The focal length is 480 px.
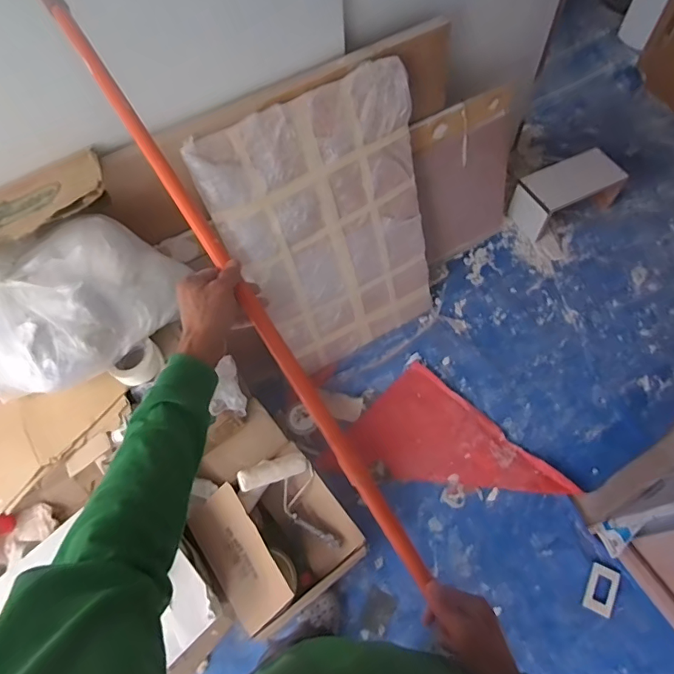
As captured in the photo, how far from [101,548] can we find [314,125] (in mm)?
1118

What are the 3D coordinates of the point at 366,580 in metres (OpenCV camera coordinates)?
(0.086, 0.711, 1.412)

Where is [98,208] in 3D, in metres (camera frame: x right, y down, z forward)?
(-0.544, -0.292, 1.103)

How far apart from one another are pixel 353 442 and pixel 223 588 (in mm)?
586

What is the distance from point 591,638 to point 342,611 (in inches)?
27.15

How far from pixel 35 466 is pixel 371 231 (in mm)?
1095

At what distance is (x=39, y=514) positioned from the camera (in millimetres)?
1518

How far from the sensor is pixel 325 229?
1.40 m

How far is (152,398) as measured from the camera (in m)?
0.46

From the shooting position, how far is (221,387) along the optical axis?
3.588 feet

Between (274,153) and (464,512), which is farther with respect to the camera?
(464,512)

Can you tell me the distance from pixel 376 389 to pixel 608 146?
154.9cm

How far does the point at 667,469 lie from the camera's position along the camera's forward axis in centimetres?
156.4

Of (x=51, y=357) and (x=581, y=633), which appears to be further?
(x=581, y=633)

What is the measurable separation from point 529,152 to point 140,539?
2.20 metres

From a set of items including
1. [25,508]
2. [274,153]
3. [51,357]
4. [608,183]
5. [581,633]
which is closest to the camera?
[51,357]

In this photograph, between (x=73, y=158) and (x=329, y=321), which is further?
(x=329, y=321)

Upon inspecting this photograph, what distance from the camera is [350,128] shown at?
50.20 inches

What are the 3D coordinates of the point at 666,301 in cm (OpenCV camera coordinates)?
(123.1, -13.3, 180.9)

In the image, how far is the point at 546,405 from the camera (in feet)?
5.37

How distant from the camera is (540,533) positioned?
1.44 meters

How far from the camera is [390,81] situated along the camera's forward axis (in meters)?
1.23

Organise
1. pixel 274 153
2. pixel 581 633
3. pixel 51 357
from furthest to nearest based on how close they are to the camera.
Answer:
pixel 581 633, pixel 274 153, pixel 51 357
